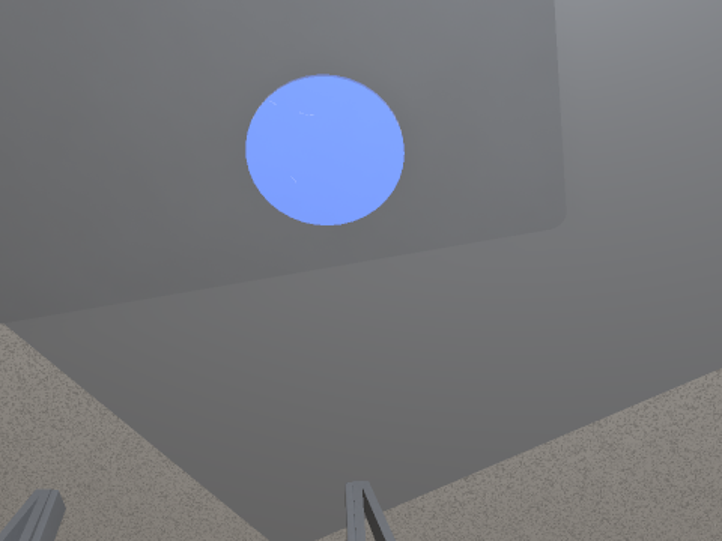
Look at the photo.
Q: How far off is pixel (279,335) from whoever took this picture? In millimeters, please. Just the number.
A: 480
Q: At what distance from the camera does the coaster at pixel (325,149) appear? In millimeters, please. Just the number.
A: 395
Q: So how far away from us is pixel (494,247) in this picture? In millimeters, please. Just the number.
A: 437
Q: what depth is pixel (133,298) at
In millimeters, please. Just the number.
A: 462
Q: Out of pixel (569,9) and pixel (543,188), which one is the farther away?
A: pixel (543,188)
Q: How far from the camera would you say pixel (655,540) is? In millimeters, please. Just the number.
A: 1560
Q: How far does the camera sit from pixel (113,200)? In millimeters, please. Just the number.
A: 420
